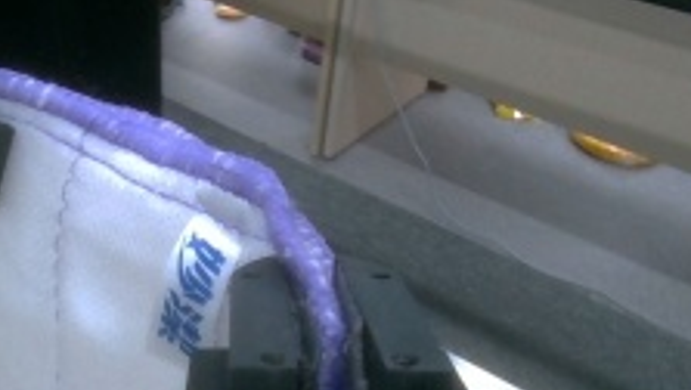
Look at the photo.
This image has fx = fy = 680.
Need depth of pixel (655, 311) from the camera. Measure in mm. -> 1574mm
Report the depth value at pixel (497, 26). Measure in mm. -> 1511mm
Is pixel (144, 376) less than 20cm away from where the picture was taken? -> yes
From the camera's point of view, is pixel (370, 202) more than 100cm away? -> yes
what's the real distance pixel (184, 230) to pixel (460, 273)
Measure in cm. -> 150.9cm
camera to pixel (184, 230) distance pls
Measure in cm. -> 11.1cm
